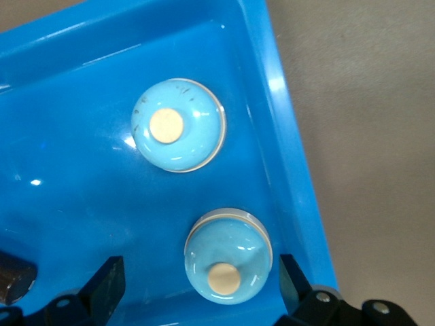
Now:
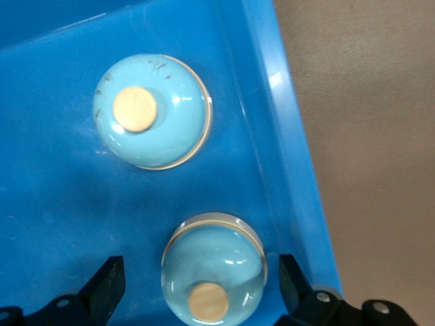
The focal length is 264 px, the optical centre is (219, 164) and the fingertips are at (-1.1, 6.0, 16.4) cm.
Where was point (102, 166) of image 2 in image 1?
[134, 169]
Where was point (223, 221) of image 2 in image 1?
[236, 214]
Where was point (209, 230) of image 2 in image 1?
[224, 222]
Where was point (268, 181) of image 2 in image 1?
[272, 182]
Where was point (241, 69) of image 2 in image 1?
[250, 88]
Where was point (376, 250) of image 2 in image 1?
[367, 241]
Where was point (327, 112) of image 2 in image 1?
[323, 123]
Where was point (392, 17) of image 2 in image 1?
[377, 44]
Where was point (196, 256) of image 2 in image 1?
[213, 243]
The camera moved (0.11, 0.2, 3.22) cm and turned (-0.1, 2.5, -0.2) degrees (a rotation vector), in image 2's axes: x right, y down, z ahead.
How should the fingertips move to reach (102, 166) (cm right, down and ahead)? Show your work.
In image 1: (134, 169)
Lens distortion: small, but the point shifts too little to triangulate reliably
Depth by eye ≈ 16.8 cm
Right of the camera = (x - centre x) * depth / focal length = (102 - 219) * 16.8 / 264 = -7.4 cm
Down from the camera = (y - centre y) * depth / focal length = (166 - 164) * 16.8 / 264 = 0.1 cm
Offset = (right, down, depth) - fingertips = (-7.4, 0.1, 16.8) - (-1.1, 6.0, 16.4) = (-6.3, -5.9, 0.4) cm
Between the fingers? no
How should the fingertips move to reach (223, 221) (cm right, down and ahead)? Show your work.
In image 1: (236, 214)
Lens distortion: small
Corrected for the turn = (236, 214) rotated by (0.1, -2.5, 0.2) degrees = (224, 213)
Disparity in y = 213 - 221 = -8 px, too small to triangulate
Depth by eye ≈ 15.2 cm
Right of the camera = (x - centre x) * depth / focal length = (223 - 219) * 15.2 / 264 = 0.2 cm
Down from the camera = (y - centre y) * depth / focal length = (221 - 164) * 15.2 / 264 = 3.3 cm
Offset = (right, down, depth) - fingertips = (0.2, 3.3, 15.2) - (-1.1, 6.0, 16.4) = (1.3, -2.7, -1.2) cm
Between the fingers? no
